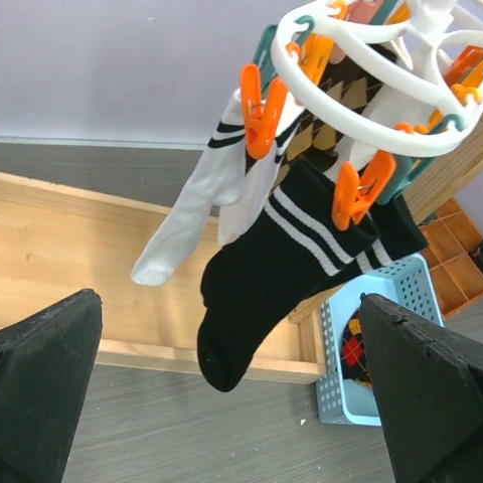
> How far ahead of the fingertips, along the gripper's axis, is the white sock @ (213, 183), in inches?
7.1 in.
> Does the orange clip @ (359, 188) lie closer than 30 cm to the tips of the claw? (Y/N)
Y.
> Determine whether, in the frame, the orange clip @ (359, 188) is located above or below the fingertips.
Above.
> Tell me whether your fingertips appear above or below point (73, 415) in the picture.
Above.
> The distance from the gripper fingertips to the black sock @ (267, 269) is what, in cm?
18.9 cm.
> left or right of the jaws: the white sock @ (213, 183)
Left.
